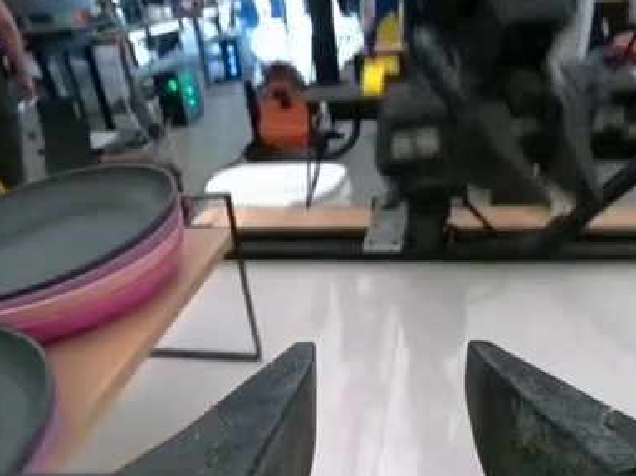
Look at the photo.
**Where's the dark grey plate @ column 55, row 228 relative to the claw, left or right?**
Left, judging by the image.

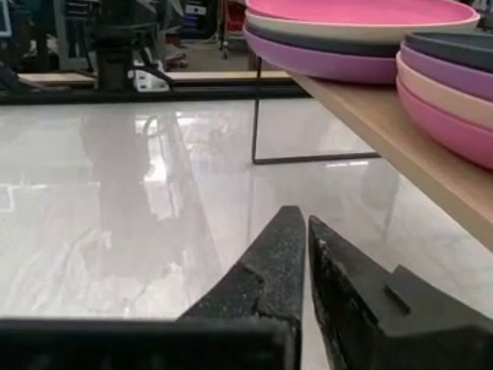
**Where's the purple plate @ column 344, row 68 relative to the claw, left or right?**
Right, judging by the image.

